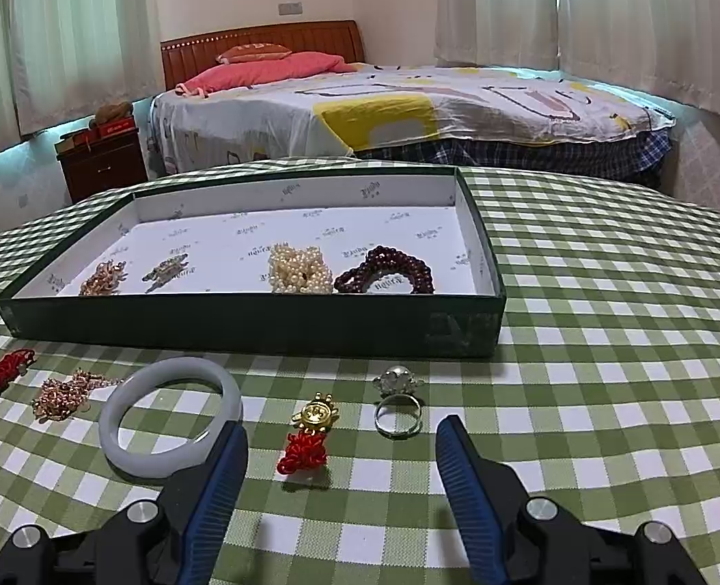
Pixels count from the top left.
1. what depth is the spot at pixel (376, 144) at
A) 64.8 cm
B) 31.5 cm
A
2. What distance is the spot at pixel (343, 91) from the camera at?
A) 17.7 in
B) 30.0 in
B
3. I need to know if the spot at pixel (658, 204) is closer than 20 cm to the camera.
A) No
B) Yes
A
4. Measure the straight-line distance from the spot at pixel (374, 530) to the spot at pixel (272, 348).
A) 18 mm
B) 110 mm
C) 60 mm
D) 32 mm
B
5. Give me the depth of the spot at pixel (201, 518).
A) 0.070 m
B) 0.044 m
A
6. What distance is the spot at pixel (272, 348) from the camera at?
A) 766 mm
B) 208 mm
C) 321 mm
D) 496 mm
B
